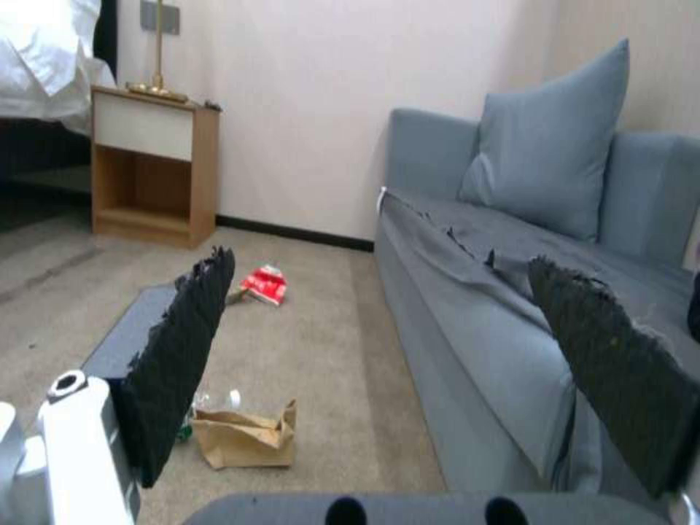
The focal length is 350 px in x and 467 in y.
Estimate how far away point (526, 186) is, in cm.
128.7
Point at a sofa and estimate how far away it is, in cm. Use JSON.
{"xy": [474, 313], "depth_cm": 53.7}
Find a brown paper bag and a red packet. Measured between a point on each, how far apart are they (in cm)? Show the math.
Brown paper bag: pixel (244, 438), depth ≈ 60.3 cm
Red packet: pixel (265, 285), depth ≈ 120.5 cm
Gap across the image ≈ 20.2 cm
Depth gap = 120.5 − 60.3 = 60.2 cm
Straight-line distance = √(gap across the image² + depth gap²) = √(20.2² + 60.2²) = 63.5 cm
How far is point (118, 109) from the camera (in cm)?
133.0
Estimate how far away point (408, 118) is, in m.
1.650
